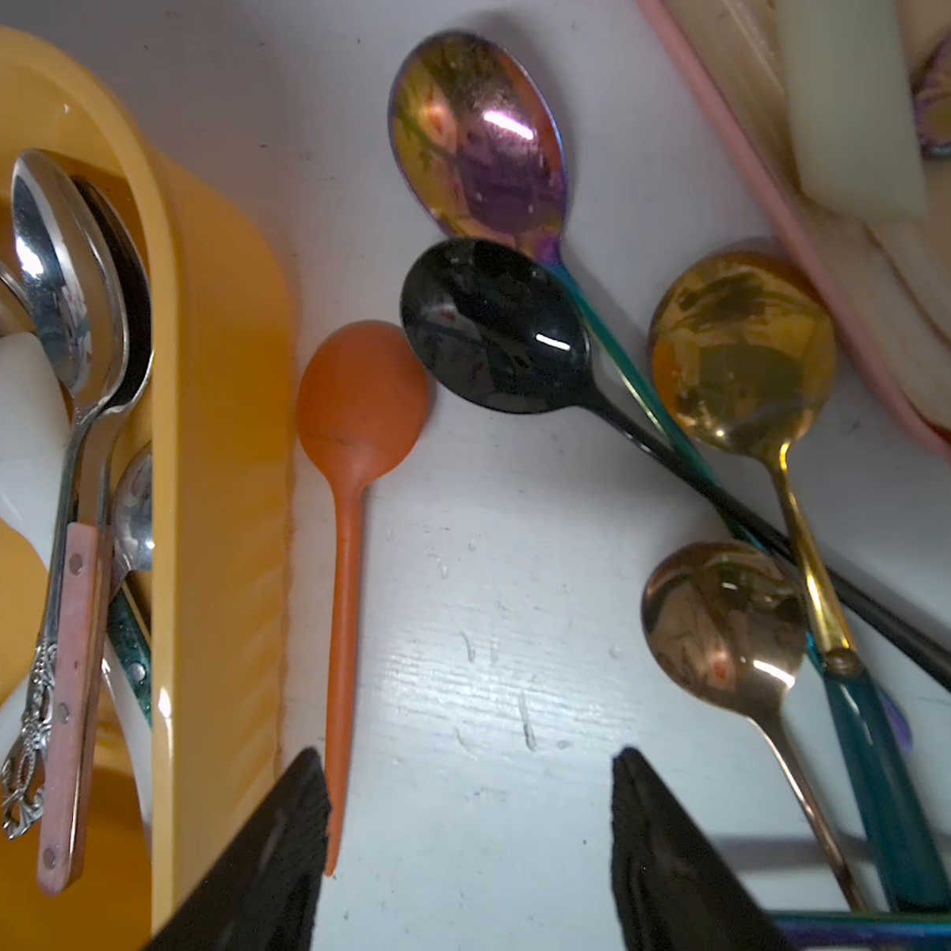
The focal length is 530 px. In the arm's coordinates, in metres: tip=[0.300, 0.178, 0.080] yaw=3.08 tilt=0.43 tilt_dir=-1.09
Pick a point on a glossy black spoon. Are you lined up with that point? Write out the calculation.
Glossy black spoon: at (495, 331)
Going straight down, the gripper lands at: (514, 629)
Offset right in the image ≈ -0.002 m
Offset up in the image ≈ 0.080 m
Image right, in the arm's axes = (cos(yaw), sin(yaw)) = (cos(3.08), sin(3.08)) = (-0.998, 0.062)
Image up, in the arm's axes = (-sin(yaw), cos(yaw)) = (-0.062, -0.998)
Move = offset right × image right + offset up × image up = -0.002 × (-0.998, 0.062) + 0.080 × (-0.062, -0.998) = (-0.003, -0.080) m
Goal = tip + move = (0.300, 0.178) + (-0.003, -0.080) = (0.297, 0.098) m
Length of the move = √((-0.003)² + (-0.080)²) = 0.080 m
Lined up (within 0.02 m)? 0.080 ≥ 0.02, so no
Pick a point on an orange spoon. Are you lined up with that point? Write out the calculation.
Orange spoon: at (363, 394)
Going straight down, the gripper lands at: (514, 629)
Offset right in the image ≈ -0.042 m
Offset up in the image ≈ 0.066 m
Image right, in the arm's axes = (cos(yaw), sin(yaw)) = (cos(3.08), sin(3.08)) = (-0.998, 0.062)
Image up, in the arm's axes = (-sin(yaw), cos(yaw)) = (-0.062, -0.998)
Move = offset right × image right + offset up × image up = -0.042 × (-0.998, 0.062) + 0.066 × (-0.062, -0.998) = (0.038, -0.068) m
Goal = tip + move = (0.300, 0.178) + (0.038, -0.068) = (0.338, 0.110) m
Length of the move = √(0.038² + (-0.068)²) = 0.078 m
Lined up (within 0.02 m)? 0.078 ≥ 0.02, so no
